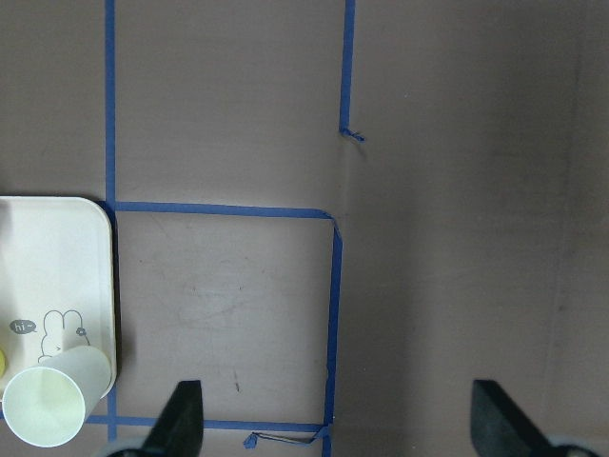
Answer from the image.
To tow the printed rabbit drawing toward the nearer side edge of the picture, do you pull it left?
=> yes
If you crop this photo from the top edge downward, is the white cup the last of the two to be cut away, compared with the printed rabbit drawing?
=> yes
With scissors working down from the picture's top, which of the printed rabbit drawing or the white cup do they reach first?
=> the printed rabbit drawing
